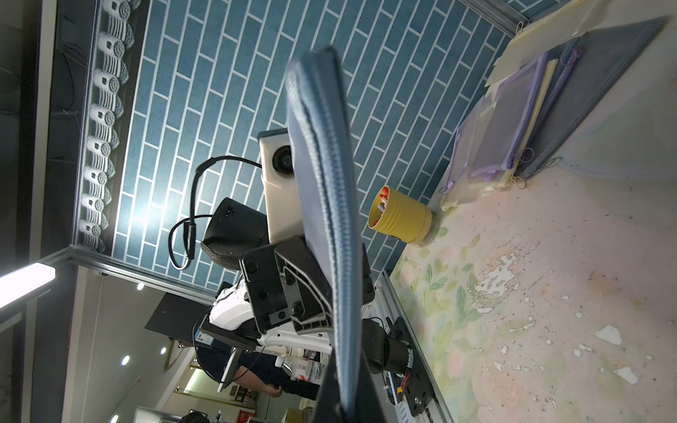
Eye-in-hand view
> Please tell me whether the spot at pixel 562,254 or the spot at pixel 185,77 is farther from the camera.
spot at pixel 185,77
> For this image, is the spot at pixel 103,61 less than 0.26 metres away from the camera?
no
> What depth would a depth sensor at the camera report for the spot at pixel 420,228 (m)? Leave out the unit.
0.603
